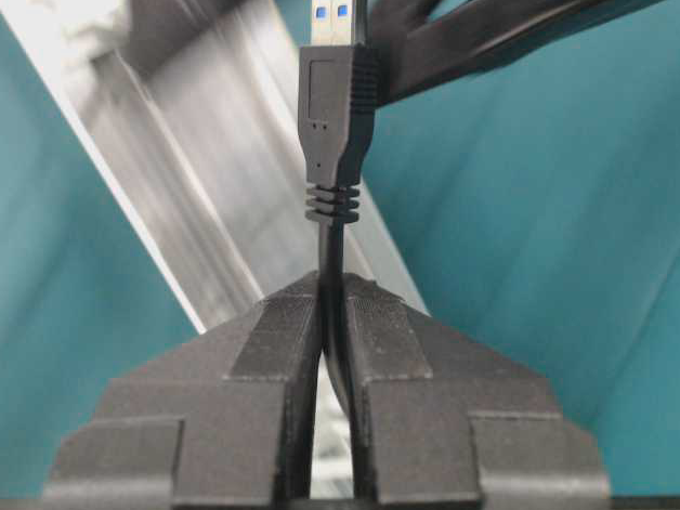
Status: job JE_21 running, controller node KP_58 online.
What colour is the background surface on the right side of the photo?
Teal
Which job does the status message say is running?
JE_21
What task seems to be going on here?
The gripper is holding a USB cable, perhaps to plug it in or move it.
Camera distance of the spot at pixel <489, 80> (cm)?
23 centimeters
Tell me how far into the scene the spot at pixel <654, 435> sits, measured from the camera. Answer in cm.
27 centimeters
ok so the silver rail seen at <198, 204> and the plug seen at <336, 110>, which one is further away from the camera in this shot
the silver rail
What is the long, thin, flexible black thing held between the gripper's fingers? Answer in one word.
Cable
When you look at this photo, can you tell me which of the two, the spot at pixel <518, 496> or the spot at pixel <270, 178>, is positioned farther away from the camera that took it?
the spot at pixel <270, 178>
